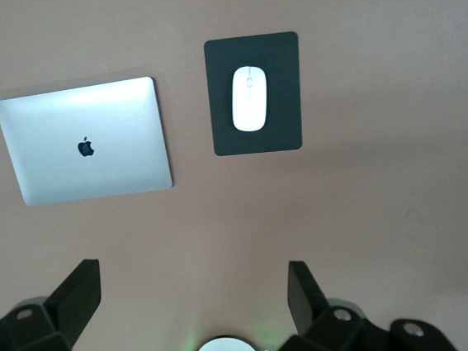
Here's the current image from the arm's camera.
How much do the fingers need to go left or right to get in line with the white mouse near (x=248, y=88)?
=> Right 6.9 cm.
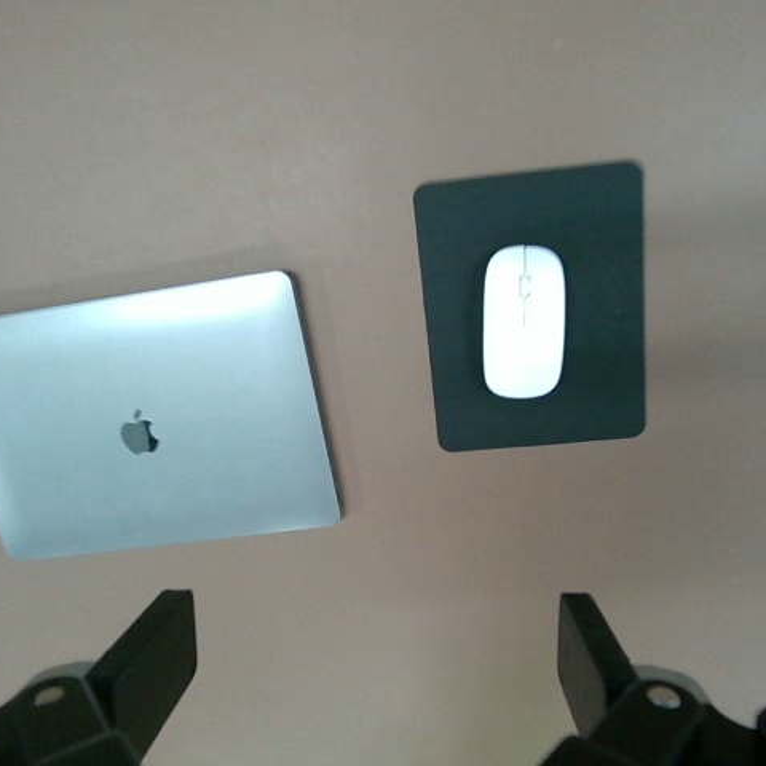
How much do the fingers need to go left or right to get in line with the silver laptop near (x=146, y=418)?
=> Left 20.8 cm.
